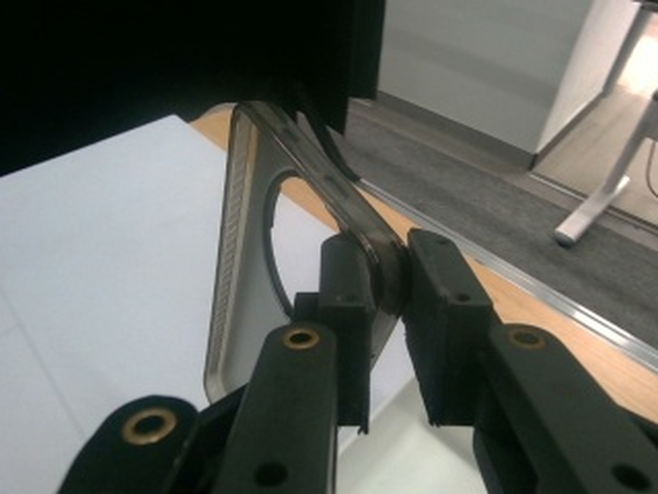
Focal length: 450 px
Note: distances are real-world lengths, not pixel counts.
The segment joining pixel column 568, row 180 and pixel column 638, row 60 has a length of 137 cm.
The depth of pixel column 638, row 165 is 175 cm.
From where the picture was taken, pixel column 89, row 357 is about 39 cm away.
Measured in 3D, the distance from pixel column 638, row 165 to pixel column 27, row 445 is 210 cm.
